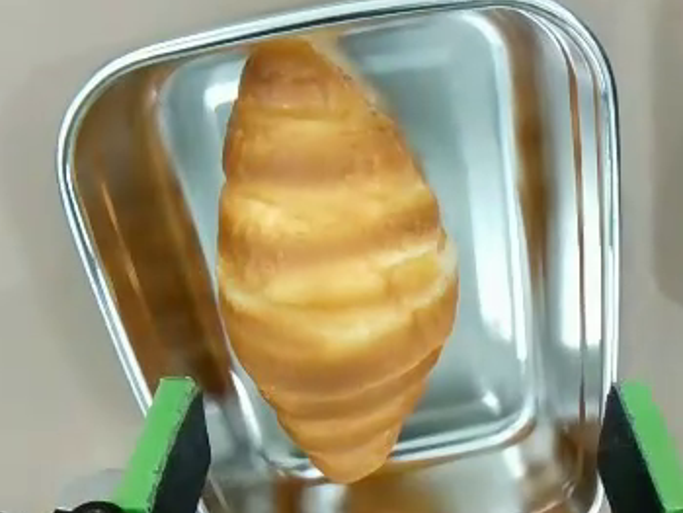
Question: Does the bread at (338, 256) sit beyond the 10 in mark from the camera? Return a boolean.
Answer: false

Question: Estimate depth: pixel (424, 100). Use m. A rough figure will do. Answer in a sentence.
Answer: In this image, the depth of pixel (424, 100) is roughly 0.20 m.

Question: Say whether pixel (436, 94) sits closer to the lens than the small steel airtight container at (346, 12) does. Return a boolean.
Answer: false

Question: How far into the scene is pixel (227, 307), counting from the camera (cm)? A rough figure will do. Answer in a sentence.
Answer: Looking through the camera, pixel (227, 307) is about 19 cm away.

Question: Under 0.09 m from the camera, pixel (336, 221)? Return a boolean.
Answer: false

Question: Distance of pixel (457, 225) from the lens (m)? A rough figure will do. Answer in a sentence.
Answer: The range from the camera to pixel (457, 225) is 0.22 m.

